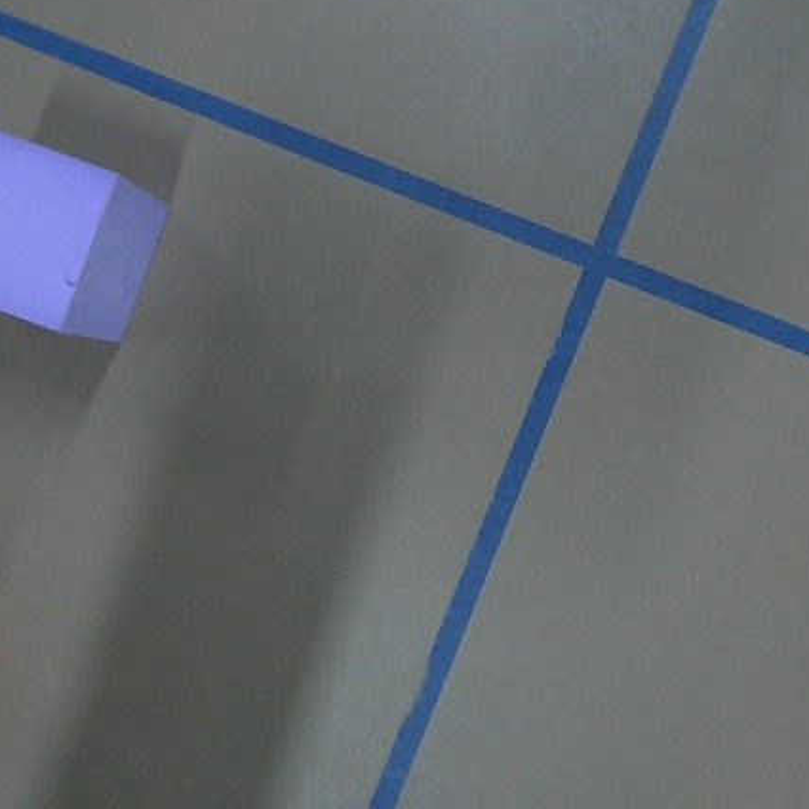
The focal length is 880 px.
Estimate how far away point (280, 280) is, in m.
0.366
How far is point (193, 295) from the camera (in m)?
0.366
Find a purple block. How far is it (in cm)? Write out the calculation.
Pixel: (31, 233)
Edge pixels: (9, 312), (66, 154)
Size in pixels = sqrt((66 - 9)^2 + (312 - 154)^2) = 168 px
Actual size ≈ 5.9 cm
Distance = focal length * actual size / size in pixels = 880 * 5.9 / 168 = 30.9 cm
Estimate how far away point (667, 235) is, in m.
0.367
